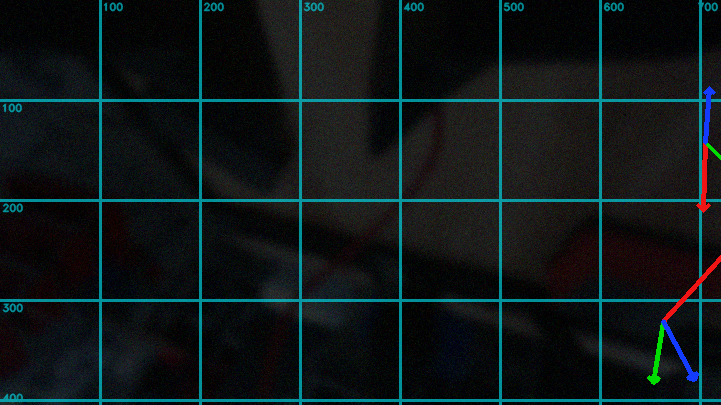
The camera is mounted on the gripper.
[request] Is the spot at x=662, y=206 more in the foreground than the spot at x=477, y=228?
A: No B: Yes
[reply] B
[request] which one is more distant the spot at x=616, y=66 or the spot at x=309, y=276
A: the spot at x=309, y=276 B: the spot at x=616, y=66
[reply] A
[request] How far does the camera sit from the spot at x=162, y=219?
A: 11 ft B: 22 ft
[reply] A
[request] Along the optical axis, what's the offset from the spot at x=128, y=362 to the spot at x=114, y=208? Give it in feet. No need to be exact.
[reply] -3 ft
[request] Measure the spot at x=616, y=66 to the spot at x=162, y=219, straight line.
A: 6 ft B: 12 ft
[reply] B
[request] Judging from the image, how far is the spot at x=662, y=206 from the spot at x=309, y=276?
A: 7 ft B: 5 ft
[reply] B
